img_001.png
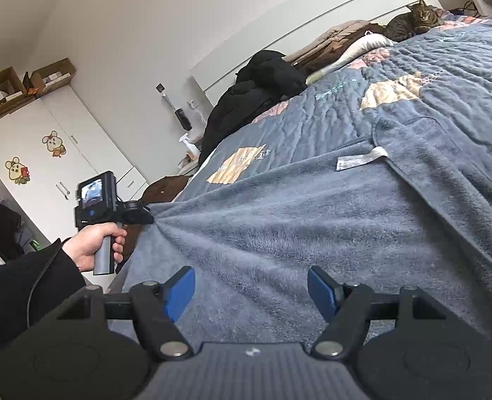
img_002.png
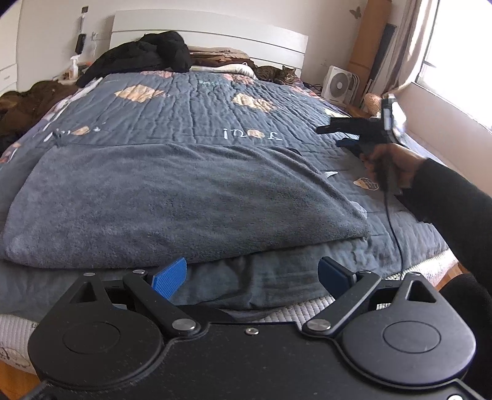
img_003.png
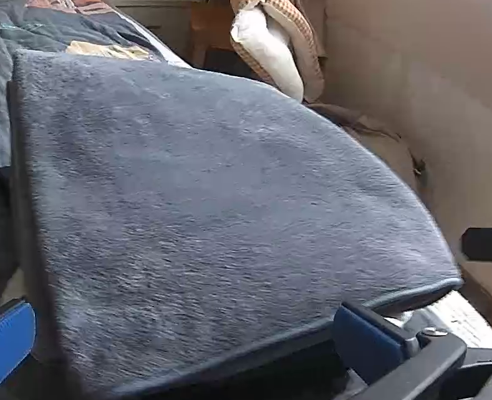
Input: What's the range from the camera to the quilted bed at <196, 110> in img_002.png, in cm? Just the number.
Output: 76.7
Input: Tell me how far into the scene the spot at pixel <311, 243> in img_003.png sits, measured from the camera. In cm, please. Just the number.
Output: 31.7
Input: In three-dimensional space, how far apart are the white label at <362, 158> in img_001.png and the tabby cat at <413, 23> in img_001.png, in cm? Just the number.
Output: 115.3
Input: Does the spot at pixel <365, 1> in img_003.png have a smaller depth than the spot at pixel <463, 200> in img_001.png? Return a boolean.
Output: false
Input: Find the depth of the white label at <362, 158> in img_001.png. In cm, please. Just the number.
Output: 39.0
